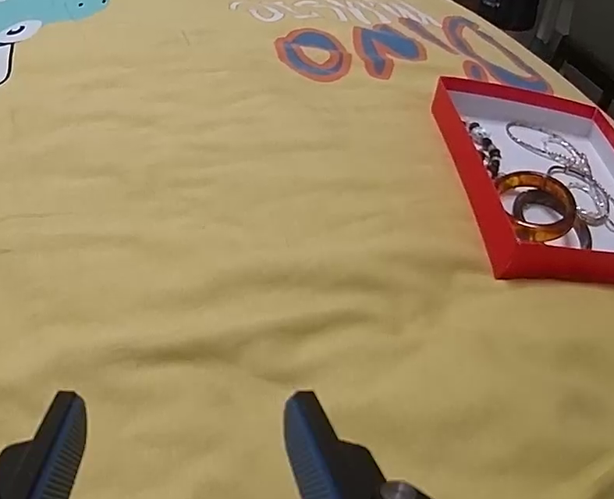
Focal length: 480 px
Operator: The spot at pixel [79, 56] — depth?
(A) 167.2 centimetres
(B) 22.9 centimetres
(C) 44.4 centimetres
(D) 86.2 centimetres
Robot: (C)
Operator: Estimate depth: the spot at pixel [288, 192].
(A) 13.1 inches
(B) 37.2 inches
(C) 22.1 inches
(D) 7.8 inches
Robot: (A)
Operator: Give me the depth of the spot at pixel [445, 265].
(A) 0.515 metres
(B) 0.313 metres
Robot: (B)
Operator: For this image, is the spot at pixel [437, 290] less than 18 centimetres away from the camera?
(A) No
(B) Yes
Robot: (A)
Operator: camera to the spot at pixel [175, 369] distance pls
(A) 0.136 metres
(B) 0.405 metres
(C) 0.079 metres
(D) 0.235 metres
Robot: (D)
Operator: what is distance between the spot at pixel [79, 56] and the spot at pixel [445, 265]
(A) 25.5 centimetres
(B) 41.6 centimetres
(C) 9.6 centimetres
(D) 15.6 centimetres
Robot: (B)
